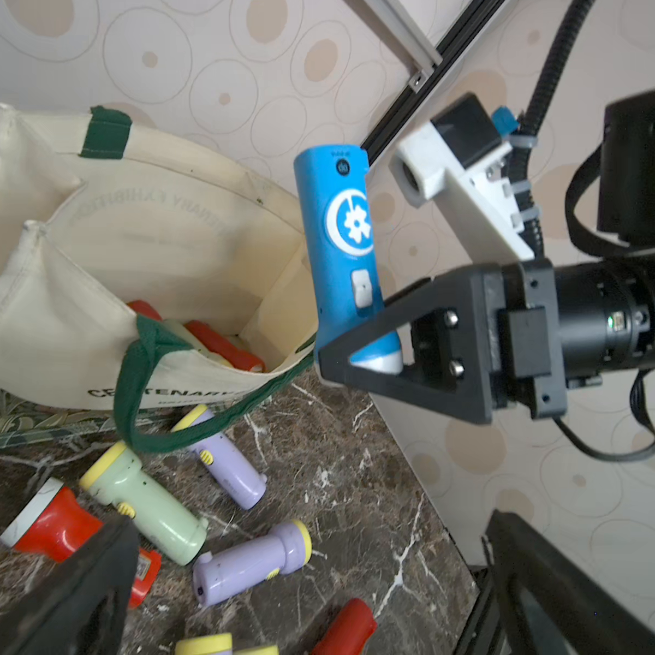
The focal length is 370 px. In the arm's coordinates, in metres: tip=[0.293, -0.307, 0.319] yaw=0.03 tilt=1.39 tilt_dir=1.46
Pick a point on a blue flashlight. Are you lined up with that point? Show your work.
Blue flashlight: pixel (344, 245)
Spot straight below the gripper: below the picture
Offset right in the picture ≈ 0.007 m
Offset up in the picture ≈ 0.126 m
Picture right, in the arm's axes = (cos(yaw), sin(yaw)) = (cos(0.03), sin(0.03)) = (1.000, 0.030)
Picture up, in the arm's axes = (-sin(yaw), cos(yaw)) = (-0.030, 1.000)
Move = offset right × picture right + offset up × picture up = 0.007 × (1.000, 0.030) + 0.126 × (-0.030, 1.000) = (0.003, 0.126) m
Goal = tip + move = (0.293, -0.307) + (0.003, 0.126) = (0.296, -0.181) m
Length of the move = √(0.003² + 0.126²) = 0.126 m
Lined up (within 0.02 m)? 0.126 ≥ 0.02, so no
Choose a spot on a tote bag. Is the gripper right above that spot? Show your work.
Tote bag: pixel (132, 227)
Spot straight below the gripper: below the picture
Offset right in the picture ≈ -0.103 m
Offset up in the picture ≈ 0.306 m
Picture right, in the arm's axes = (cos(yaw), sin(yaw)) = (cos(0.03), sin(0.03)) = (1.000, 0.030)
Picture up, in the arm's axes = (-sin(yaw), cos(yaw)) = (-0.030, 1.000)
Move = offset right × picture right + offset up × picture up = -0.103 × (1.000, 0.030) + 0.306 × (-0.030, 1.000) = (-0.112, 0.303) m
Goal = tip + move = (0.293, -0.307) + (-0.112, 0.303) = (0.181, -0.004) m
Length of the move = √((-0.112)² + 0.303²) = 0.323 m
Lined up (within 0.02 m)? 0.323 ≥ 0.02, so no
